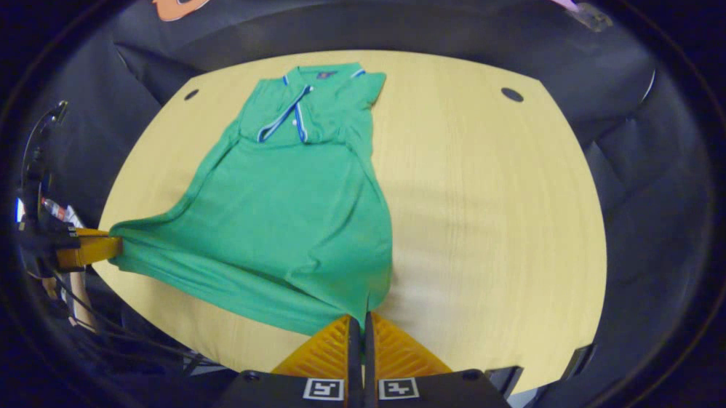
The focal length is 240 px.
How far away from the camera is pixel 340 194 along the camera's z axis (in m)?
0.29

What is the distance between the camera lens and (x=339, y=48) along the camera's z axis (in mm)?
493

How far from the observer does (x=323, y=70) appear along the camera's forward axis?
17.35 inches

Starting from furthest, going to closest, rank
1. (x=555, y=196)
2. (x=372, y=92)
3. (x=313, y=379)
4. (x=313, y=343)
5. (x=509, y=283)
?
(x=372, y=92), (x=555, y=196), (x=509, y=283), (x=313, y=343), (x=313, y=379)

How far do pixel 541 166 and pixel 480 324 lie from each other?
0.941 feet

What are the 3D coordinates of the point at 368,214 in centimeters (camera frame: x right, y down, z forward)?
(0.7, 1.5, 27.6)

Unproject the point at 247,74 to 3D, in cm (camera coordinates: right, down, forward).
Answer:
(-31.0, -40.6, 48.6)

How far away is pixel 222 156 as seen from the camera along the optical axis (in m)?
0.34

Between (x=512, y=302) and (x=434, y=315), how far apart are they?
0.10 metres

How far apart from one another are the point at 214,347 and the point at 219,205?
23.4cm

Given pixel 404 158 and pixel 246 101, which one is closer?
pixel 404 158

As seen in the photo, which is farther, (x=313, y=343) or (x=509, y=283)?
(x=509, y=283)

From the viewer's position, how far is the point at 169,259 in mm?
231

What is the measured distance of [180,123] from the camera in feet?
1.38

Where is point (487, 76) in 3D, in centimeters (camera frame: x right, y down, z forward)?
(29.2, -34.8, 41.5)

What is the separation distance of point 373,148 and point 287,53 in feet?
1.64

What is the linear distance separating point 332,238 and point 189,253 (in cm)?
19.6

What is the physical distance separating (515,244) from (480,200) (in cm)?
8.0

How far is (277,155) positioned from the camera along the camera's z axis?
1.084ft

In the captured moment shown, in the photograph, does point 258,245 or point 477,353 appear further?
point 258,245

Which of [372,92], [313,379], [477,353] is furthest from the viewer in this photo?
[372,92]

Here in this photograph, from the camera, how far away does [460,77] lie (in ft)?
1.34

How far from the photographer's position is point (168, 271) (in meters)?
0.23
